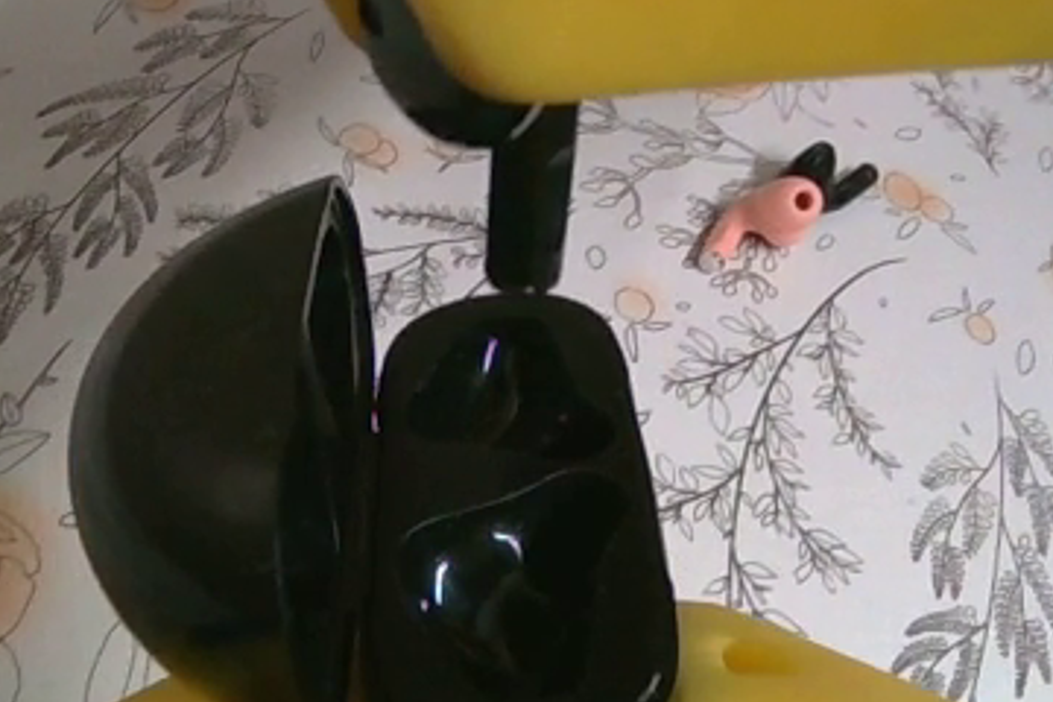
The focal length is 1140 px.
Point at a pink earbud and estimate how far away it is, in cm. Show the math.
Position in the image: (782, 209)
Edge pixels: (705, 251), (823, 192)
Span in the image = sqrt((823 - 705)^2 + (251 - 192)^2) = 132 px
Real span ≈ 2.9 cm
Depth = focal length * real span / span in the image = 1140 * 2.9 / 132 = 25.0 cm
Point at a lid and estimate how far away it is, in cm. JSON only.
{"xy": [223, 393], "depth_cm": 6.8}
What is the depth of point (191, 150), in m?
0.236
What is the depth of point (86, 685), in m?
0.167
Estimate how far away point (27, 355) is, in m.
0.197
